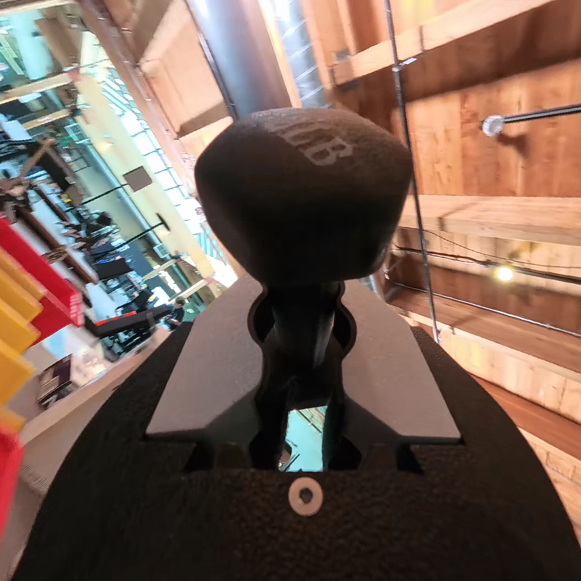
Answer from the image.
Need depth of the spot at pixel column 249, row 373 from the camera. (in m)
around 0.077 meters

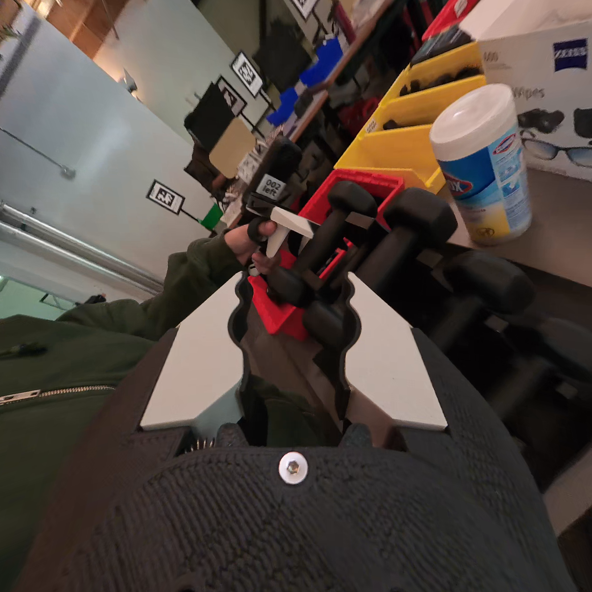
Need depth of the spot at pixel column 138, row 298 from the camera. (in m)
around 4.484 meters

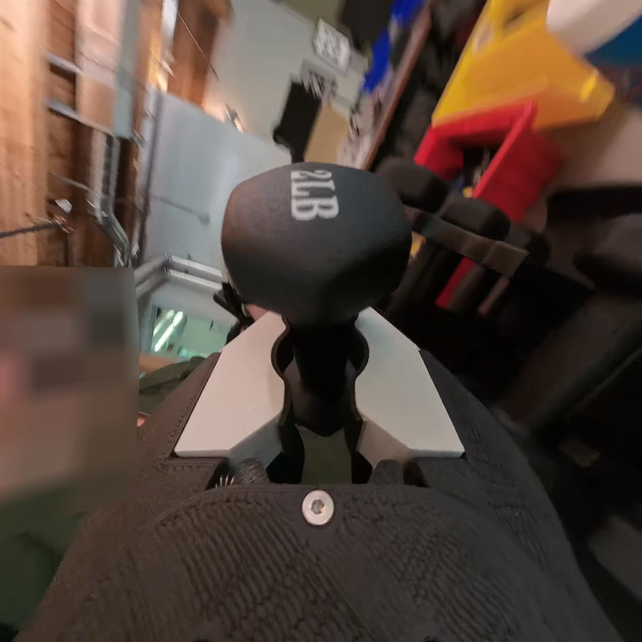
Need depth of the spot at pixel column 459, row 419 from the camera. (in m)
around 0.071 meters

